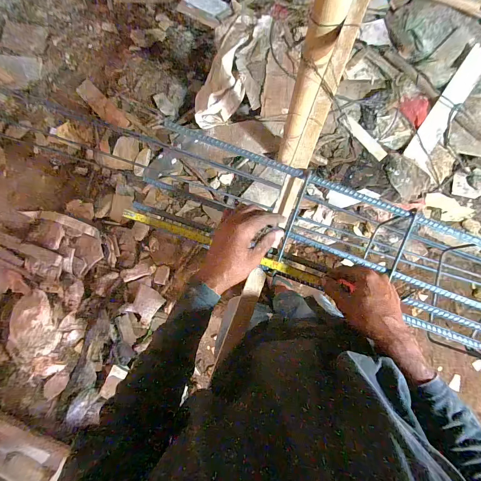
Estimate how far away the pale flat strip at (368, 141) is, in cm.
126.5
